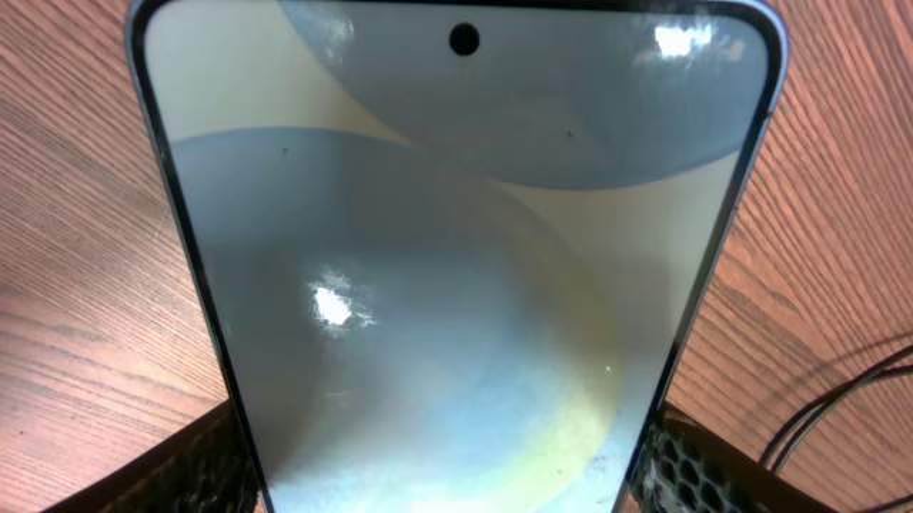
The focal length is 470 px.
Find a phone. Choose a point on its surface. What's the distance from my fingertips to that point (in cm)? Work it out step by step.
Where the fingertips would meet: pixel (453, 421), depth ≈ 9.5 cm
Phone: pixel (454, 168), depth ≈ 6.1 cm
Forward = object depth - fingertip depth = 6.1 - 9.5 = -3.4 cm
Right of the fingertips ≈ 0.1 cm
Down from the fingertips ≈ -4.5 cm
Straight-line distance = √(forward² + right² + down²) = √((-3.4)² + 0.1² + (-4.5)²) = 5.6 cm
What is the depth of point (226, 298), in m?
0.068
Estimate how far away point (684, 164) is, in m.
0.061
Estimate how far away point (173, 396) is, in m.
0.274
